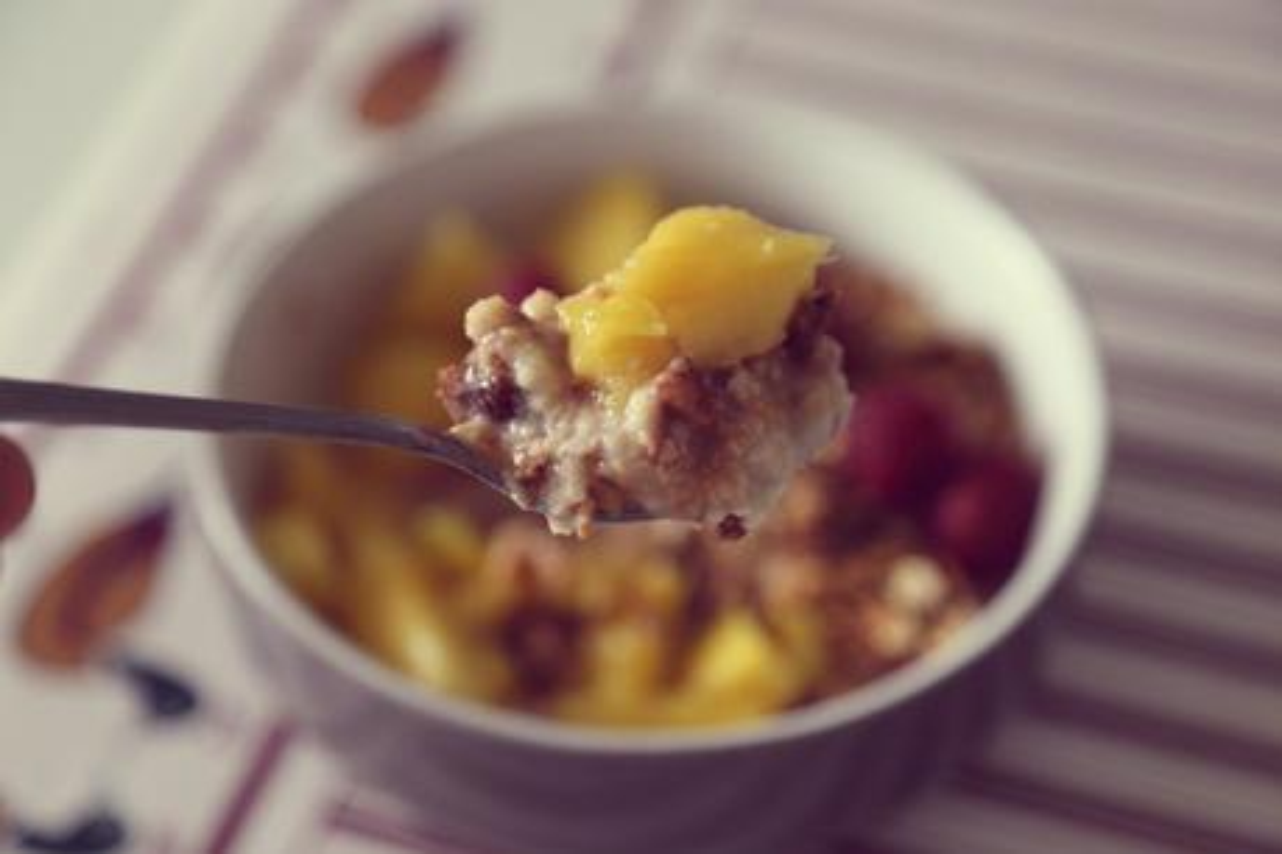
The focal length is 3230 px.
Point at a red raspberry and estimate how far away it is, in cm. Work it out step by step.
Position in the image: (987, 517)
Edge pixels: (976, 579), (1004, 459)
Size in the image = √((1004 - 976)² + (579 - 459)²) = 123 px
Actual size ≈ 1.9 cm
Distance = focal length · actual size / size in the image = 3230 · 1.9 / 123 = 49.9 cm
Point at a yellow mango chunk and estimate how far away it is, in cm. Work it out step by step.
Position in the image: (691, 297)
Edge pixels: (571, 350), (825, 238)
Size in the image = √((825 - 571)² + (350 - 238)²) = 278 px
Actual size ≈ 3.5 cm
Distance = focal length · actual size / size in the image = 3230 · 3.5 / 278 = 40.7 cm
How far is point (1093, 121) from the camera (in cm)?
60.3
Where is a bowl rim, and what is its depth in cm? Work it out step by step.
Position in the image: (573, 735)
Edge pixels: (188, 475), (1101, 475)
Size in the image = 1101 - 188 = 913 px
Actual size ≈ 13.3 cm
Distance = focal length · actual size / size in the image = 3230 · 13.3 / 913 = 47.1 cm
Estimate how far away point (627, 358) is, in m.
0.404
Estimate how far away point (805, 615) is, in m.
0.507
